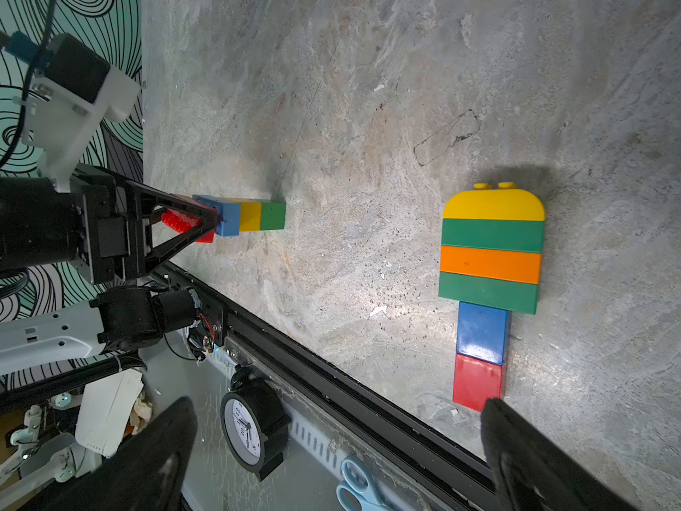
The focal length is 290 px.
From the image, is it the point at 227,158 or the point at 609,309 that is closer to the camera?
the point at 609,309

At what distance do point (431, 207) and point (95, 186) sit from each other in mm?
255

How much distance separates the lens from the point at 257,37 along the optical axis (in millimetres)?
367

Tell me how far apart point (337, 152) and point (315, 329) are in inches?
7.72

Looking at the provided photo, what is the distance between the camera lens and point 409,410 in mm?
289

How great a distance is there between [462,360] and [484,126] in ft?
0.556

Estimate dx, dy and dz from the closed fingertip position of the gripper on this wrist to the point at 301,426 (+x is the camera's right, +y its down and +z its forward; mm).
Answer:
(-50, 162, 286)

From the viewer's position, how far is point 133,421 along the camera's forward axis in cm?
72.2

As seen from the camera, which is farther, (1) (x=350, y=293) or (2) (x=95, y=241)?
(1) (x=350, y=293)

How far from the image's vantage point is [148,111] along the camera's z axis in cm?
57.9

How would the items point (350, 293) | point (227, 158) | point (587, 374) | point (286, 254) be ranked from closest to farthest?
point (587, 374) → point (350, 293) → point (286, 254) → point (227, 158)

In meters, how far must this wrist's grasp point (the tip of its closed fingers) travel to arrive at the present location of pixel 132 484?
0.056

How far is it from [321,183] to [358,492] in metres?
0.322

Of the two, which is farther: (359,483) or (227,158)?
(227,158)

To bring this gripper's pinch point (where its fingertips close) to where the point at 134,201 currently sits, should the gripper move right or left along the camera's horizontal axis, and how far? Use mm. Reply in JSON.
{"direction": "left", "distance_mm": 148}

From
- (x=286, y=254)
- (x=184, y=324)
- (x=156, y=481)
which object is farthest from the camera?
(x=184, y=324)

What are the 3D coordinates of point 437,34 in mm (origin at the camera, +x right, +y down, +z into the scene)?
(80, -172, 239)

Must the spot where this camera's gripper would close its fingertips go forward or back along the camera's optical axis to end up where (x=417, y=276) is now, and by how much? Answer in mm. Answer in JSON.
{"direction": "forward", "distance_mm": 175}

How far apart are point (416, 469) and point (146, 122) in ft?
2.397

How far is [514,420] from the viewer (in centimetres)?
8.6

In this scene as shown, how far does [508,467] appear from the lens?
0.086 metres

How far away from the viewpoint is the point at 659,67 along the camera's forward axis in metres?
0.170

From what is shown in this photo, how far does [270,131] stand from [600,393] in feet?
1.293

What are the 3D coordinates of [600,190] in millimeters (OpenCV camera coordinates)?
(168, -39, 190)

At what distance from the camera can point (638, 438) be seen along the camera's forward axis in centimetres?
19.2

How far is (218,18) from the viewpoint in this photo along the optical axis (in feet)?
1.353

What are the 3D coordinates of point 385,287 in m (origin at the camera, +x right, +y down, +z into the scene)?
(0.045, 0.030, 0.292)
